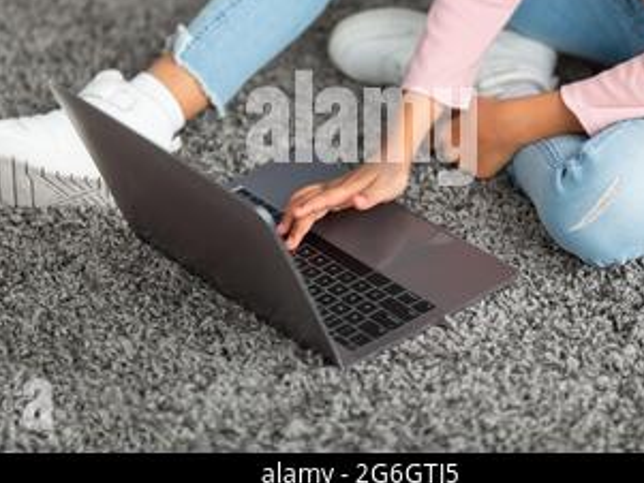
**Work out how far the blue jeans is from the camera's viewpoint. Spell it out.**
Eight feet.

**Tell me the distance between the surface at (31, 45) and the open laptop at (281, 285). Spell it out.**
Two feet.

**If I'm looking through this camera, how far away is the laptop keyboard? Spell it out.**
Seven feet.

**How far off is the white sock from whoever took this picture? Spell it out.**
Eight feet.

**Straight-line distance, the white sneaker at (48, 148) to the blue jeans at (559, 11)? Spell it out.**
Two feet.

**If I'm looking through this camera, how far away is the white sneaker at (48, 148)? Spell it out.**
Eight feet.

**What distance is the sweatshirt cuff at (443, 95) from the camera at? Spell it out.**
Eight feet.

